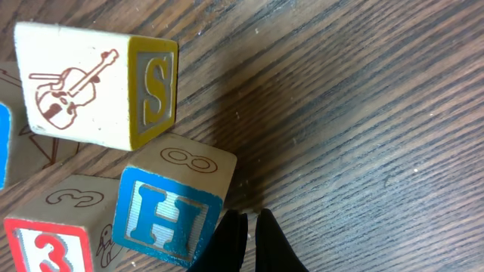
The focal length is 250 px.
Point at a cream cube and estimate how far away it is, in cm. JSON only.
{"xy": [83, 79], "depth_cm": 6.1}
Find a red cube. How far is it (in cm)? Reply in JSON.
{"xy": [41, 245], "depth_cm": 8.2}
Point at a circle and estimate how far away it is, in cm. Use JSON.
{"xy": [178, 157], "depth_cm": 8.1}
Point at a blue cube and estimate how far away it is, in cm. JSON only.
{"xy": [168, 215], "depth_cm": 7.2}
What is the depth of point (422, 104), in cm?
8.3
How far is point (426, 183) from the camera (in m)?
0.092
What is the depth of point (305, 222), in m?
0.103
